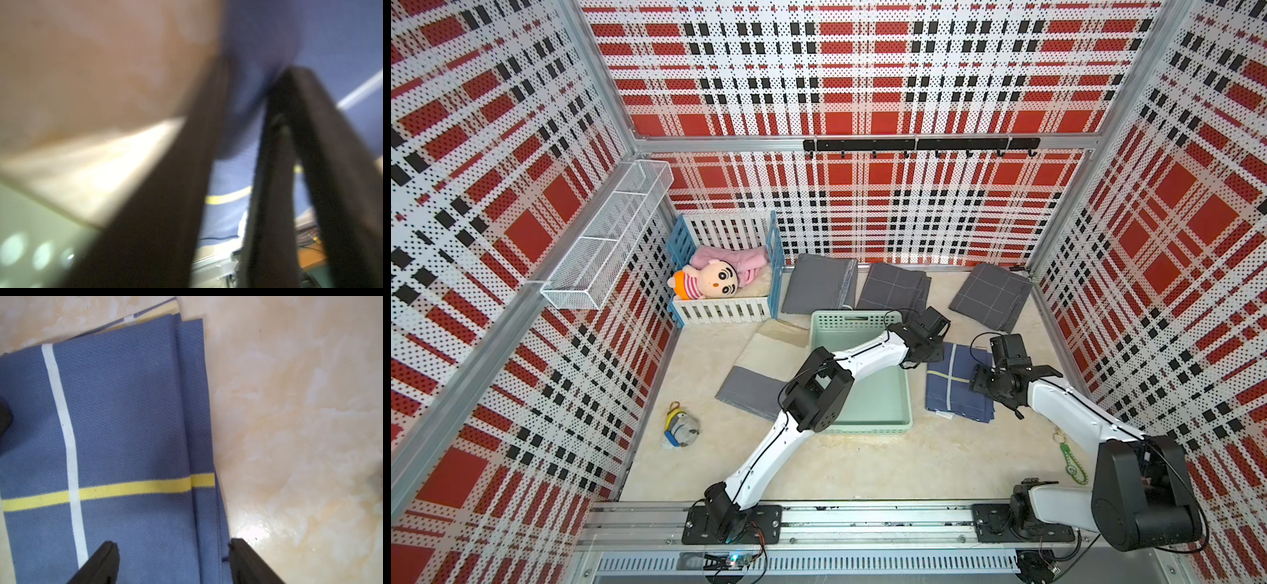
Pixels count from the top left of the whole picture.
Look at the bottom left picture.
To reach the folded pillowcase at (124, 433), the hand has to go left.
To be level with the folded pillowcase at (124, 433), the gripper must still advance 6 centimeters.
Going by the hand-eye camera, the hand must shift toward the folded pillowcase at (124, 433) up.
